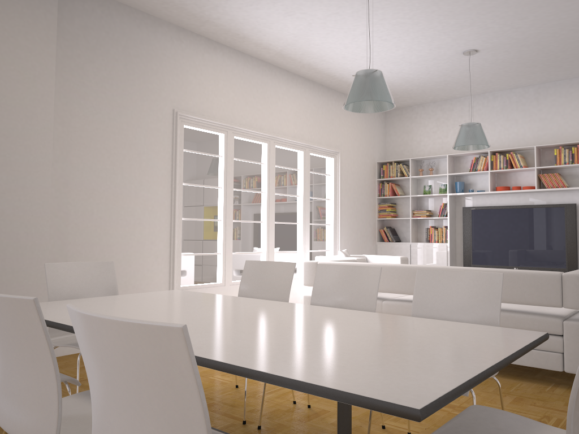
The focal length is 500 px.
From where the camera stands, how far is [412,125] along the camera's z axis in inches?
359

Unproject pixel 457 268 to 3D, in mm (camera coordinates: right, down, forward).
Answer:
(1419, 520, 4230)

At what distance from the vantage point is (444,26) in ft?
18.6

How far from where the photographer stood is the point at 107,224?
16.3 feet

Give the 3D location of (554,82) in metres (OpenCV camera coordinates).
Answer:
(4.05, -1.89, 7.66)

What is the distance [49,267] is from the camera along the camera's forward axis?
3.13 m

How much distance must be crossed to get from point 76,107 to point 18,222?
1250mm

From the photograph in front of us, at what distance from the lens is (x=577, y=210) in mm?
7295

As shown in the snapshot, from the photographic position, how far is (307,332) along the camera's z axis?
78.8 inches

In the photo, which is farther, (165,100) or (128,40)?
(165,100)

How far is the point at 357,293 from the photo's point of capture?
307 centimetres

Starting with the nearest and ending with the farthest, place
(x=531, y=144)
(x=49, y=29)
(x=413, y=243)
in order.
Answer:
1. (x=49, y=29)
2. (x=531, y=144)
3. (x=413, y=243)

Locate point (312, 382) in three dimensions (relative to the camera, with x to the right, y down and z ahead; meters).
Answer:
(0.06, 0.46, 1.32)

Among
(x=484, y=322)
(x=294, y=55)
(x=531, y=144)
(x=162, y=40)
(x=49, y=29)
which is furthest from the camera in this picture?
(x=531, y=144)

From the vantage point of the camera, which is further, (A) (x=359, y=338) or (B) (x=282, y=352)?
(A) (x=359, y=338)

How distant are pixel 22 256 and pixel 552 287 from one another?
13.8 feet

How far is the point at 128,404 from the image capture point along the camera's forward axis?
117cm

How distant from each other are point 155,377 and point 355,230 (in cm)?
757

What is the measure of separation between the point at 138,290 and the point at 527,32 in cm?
526

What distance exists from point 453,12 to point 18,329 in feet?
17.1

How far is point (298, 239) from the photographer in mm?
7392

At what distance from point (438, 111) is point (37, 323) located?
8348 millimetres

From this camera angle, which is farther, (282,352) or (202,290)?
(202,290)
